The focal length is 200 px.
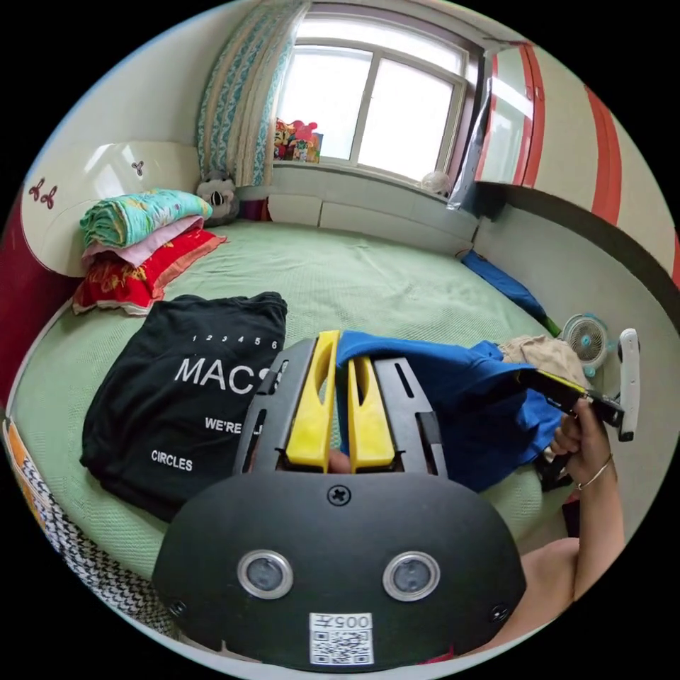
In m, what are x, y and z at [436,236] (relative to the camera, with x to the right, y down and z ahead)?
(0.885, -1.036, 1.609)

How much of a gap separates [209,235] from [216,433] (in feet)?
3.586

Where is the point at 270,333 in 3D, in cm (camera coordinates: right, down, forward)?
(-13.6, -2.4, 36.2)

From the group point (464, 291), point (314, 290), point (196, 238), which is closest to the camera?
point (314, 290)

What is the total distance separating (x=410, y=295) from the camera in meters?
0.764

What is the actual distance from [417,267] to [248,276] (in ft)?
3.112

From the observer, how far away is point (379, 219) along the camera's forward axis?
1507 mm

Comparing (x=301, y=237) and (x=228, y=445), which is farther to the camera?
(x=301, y=237)

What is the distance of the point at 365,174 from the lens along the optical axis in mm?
1256

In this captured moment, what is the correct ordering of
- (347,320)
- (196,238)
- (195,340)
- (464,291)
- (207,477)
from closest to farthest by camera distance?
(207,477) → (195,340) → (347,320) → (196,238) → (464,291)

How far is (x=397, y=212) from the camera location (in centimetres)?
147.4

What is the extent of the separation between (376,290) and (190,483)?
0.759 metres

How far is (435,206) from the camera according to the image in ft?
4.705

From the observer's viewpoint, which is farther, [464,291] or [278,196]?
[278,196]

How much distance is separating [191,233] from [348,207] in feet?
3.998

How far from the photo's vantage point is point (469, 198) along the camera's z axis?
1124 mm

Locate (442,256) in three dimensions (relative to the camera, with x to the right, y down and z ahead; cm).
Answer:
(88.4, -79.3, 155.5)

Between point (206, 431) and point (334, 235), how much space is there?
1.459m

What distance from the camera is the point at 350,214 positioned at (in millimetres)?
1471

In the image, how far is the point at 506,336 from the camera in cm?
68.0

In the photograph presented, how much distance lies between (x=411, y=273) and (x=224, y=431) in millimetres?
1057

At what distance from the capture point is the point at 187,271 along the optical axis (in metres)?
0.641

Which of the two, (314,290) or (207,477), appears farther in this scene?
(314,290)
